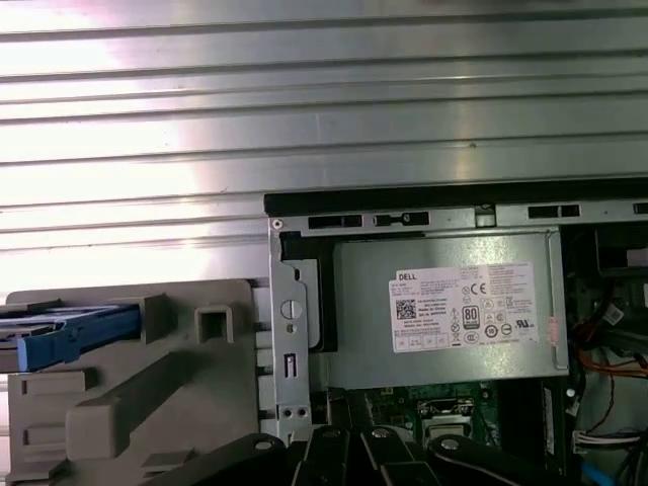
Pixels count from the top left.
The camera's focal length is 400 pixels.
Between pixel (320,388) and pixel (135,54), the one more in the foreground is pixel (320,388).
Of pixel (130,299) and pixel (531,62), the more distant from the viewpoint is pixel (531,62).
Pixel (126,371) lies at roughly 351 millimetres from the camera.
